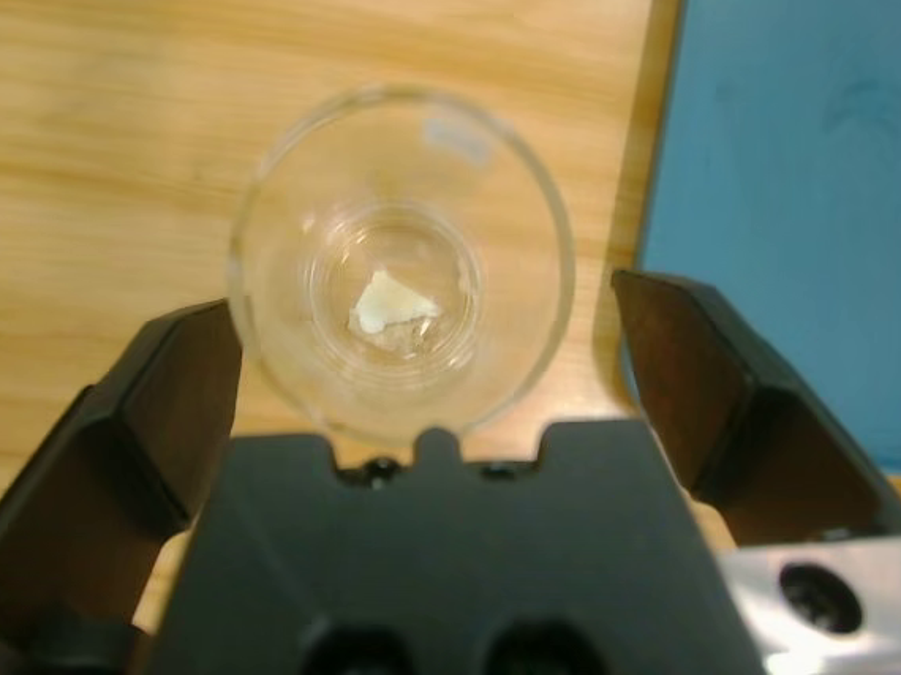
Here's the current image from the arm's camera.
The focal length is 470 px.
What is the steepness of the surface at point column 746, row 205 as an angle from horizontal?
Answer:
1 degree
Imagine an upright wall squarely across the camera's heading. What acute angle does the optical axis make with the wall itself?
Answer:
10 degrees
